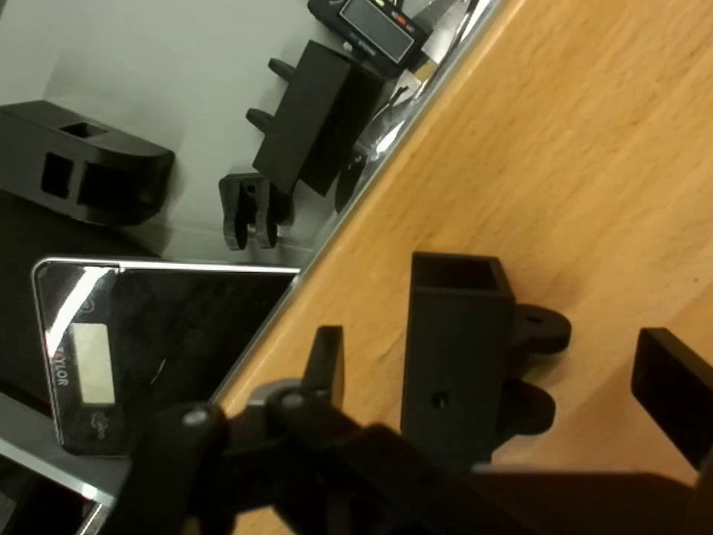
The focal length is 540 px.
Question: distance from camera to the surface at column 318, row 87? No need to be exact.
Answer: ~11 inches.

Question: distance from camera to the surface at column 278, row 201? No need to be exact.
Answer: ~13 inches.

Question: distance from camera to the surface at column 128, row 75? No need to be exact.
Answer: ~13 inches.

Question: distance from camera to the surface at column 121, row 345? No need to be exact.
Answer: ~14 inches.

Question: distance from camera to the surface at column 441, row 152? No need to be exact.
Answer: ~7 inches.

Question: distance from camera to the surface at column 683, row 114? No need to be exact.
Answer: ~7 inches.

